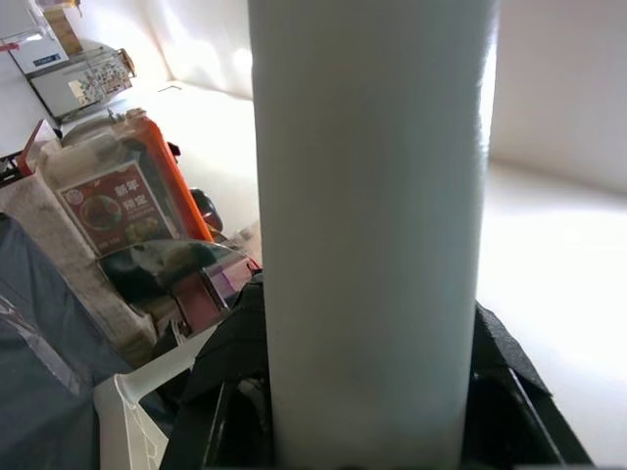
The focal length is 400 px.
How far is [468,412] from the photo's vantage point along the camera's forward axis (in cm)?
6.6

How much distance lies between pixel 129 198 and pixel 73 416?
623 millimetres

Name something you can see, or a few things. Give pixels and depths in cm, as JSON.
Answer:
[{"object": "leg", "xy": [367, 214], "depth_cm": 5.4}]

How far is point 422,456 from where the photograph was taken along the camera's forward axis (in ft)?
0.193

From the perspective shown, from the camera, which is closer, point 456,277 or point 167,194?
point 456,277

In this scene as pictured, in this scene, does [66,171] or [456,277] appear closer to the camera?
[456,277]

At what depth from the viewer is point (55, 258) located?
891 mm

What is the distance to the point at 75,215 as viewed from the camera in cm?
91.9

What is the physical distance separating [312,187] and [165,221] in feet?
3.432

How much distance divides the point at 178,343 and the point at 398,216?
0.950m

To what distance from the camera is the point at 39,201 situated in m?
0.845

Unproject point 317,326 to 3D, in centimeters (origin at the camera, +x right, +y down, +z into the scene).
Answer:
(0.0, 1.3, 5.5)

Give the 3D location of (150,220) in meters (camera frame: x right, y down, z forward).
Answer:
(-0.419, -0.035, 1.006)

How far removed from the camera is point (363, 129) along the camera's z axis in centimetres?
5.3

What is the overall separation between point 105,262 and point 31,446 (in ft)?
2.194

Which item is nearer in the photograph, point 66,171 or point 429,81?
point 429,81

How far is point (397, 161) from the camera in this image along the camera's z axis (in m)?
0.053

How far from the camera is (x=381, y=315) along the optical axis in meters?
0.054
